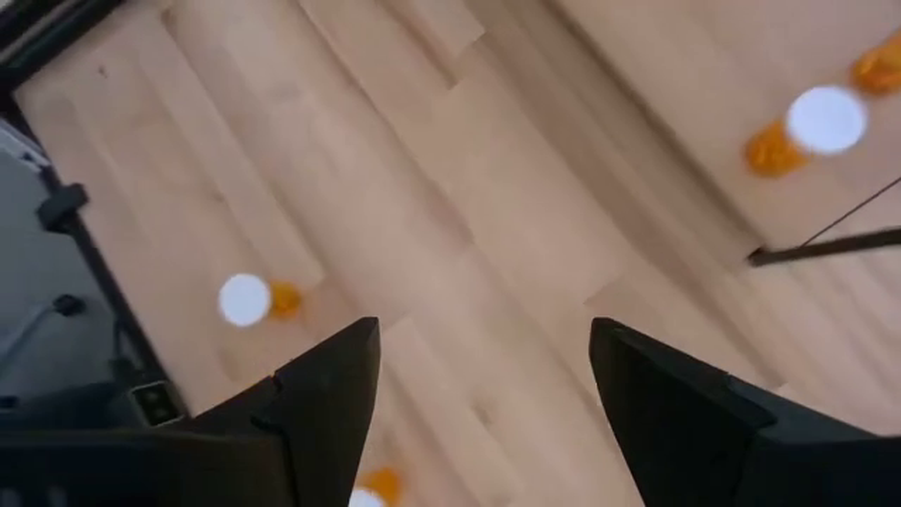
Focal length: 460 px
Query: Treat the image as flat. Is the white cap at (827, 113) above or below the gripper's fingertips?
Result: above
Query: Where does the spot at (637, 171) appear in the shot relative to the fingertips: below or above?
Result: above
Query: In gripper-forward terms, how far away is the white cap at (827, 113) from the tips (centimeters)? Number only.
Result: 21.5
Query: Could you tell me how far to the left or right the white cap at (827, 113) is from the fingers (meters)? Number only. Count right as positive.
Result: +0.237
